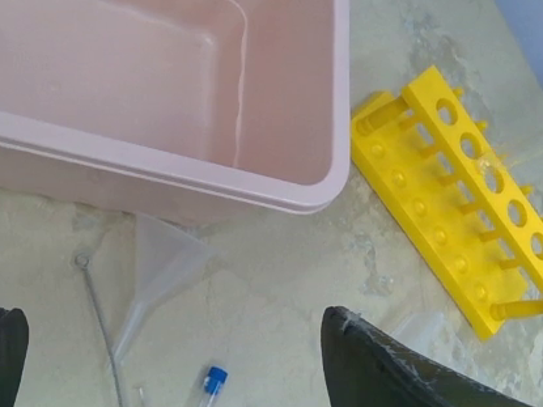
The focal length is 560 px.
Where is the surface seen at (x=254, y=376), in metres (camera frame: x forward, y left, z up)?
(0.404, 0.013, -0.125)

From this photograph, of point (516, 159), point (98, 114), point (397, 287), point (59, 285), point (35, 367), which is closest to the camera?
point (35, 367)

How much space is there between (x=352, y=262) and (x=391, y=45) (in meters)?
0.234

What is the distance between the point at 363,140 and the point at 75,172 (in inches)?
11.44

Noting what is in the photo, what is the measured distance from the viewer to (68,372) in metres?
0.339

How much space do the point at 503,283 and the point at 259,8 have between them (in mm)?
330

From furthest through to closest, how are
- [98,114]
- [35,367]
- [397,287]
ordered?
[397,287] > [98,114] > [35,367]

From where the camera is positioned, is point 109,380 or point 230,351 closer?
point 109,380

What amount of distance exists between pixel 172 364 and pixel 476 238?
31.3cm

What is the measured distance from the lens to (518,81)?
2.194ft

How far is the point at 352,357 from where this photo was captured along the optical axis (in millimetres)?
121

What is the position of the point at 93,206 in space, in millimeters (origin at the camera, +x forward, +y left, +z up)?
(370, 121, -2)

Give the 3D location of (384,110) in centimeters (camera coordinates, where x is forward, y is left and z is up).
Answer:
(48.0, -9.0, 7.6)

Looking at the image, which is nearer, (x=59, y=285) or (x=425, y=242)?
(x=59, y=285)

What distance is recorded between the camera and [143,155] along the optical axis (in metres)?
0.249

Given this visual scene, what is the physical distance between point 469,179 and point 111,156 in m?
0.296

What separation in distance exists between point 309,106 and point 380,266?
0.206 meters

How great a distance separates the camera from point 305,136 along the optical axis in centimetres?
32.9

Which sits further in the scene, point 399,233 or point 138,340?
point 399,233

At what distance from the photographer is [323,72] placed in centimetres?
33.0

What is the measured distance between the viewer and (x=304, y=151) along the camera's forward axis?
12.87 inches

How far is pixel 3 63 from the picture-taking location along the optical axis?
0.368 meters

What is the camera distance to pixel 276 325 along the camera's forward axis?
0.426 meters
